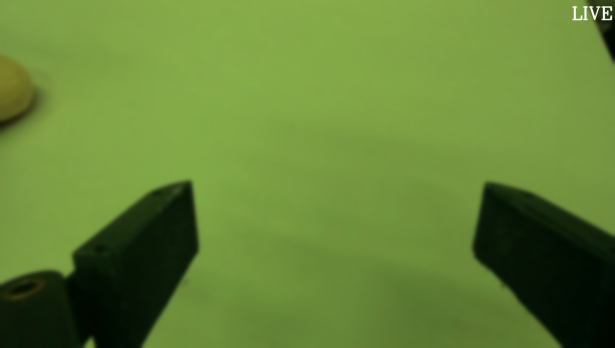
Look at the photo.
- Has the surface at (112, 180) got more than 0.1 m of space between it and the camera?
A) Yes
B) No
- A
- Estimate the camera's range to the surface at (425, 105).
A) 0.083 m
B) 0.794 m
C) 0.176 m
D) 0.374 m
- C
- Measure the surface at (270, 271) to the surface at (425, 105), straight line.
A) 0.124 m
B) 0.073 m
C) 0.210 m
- A
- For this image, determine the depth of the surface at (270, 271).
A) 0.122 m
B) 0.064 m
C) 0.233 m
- A
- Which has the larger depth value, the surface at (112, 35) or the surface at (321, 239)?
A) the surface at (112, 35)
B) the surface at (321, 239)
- A
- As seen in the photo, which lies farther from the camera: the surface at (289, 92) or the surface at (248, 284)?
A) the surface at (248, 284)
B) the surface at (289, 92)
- B
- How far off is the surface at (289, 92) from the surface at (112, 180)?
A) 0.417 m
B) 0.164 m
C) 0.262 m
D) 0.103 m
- D
